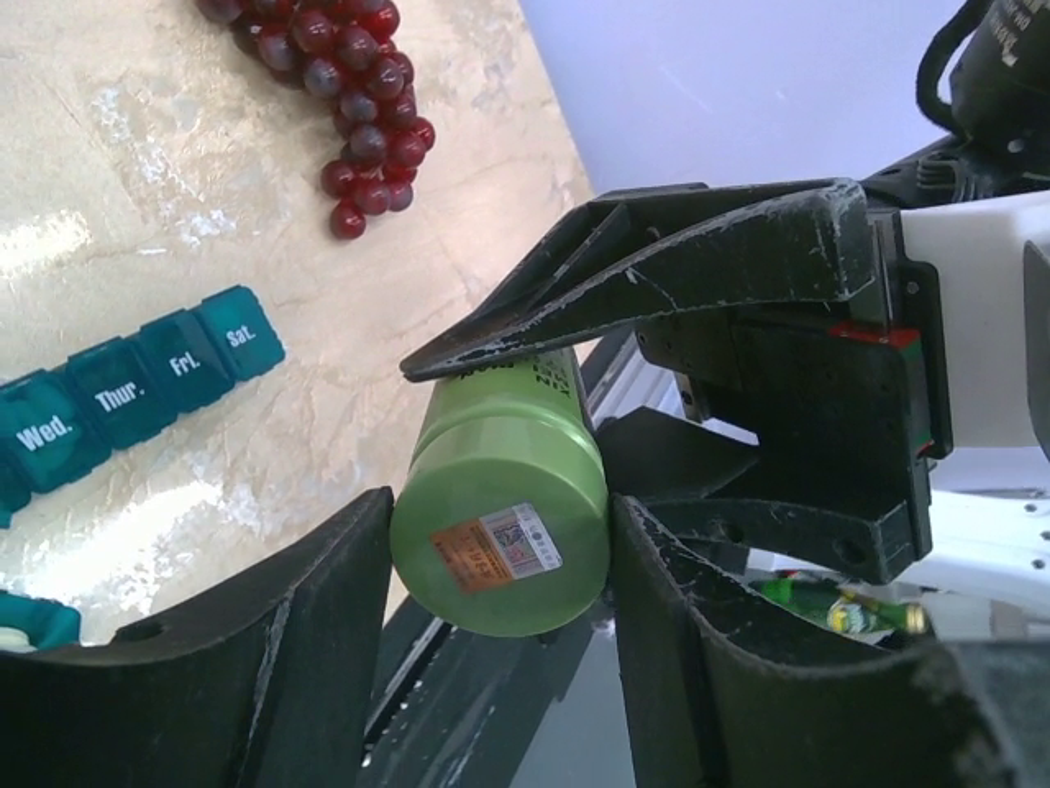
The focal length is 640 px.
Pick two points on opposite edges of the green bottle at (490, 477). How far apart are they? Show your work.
Physical size ≈ 6.5 cm
Edges: (470, 373), (522, 636)
Apparent size = √((522 - 470)² + (636 - 373)²) = 268 px
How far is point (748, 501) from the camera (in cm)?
16.9
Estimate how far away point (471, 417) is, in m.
0.14
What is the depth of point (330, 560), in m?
0.10
